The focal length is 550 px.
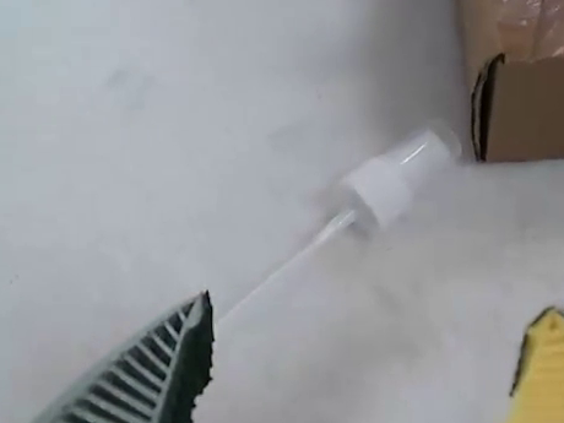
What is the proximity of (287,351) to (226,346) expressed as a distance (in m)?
0.021

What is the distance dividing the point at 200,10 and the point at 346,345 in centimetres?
18.5

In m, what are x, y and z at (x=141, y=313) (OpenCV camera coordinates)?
(-0.051, 0.037, 0.200)

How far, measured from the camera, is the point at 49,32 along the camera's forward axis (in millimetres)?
295

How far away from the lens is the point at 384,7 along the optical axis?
0.252 meters

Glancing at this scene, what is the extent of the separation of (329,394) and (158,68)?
0.560 feet

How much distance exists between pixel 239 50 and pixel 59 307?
0.138m

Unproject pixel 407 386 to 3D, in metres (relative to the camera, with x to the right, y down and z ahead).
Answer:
(0.038, 0.053, 0.171)

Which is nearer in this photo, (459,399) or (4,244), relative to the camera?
(459,399)

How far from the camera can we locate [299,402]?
17.4cm

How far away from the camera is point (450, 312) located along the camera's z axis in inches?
7.06

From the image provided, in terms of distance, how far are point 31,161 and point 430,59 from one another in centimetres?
18.2

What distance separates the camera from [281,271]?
19.7cm

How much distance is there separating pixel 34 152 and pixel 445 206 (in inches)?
7.17

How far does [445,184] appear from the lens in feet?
0.662

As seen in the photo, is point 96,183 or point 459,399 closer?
point 459,399

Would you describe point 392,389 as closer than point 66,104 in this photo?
Yes

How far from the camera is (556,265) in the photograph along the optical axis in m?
0.181

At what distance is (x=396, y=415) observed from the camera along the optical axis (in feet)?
0.550

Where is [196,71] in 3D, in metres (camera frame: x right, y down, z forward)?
(-0.040, -0.065, 0.256)

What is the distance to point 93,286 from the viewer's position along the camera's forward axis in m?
0.210
